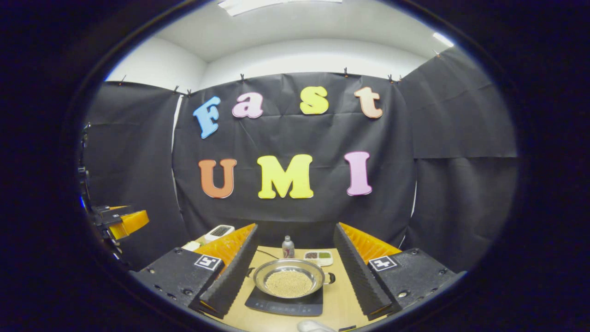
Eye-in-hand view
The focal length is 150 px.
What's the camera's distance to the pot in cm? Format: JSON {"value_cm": 49.4}
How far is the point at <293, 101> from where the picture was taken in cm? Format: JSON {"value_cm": 100.0}
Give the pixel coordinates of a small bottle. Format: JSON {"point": [288, 247]}
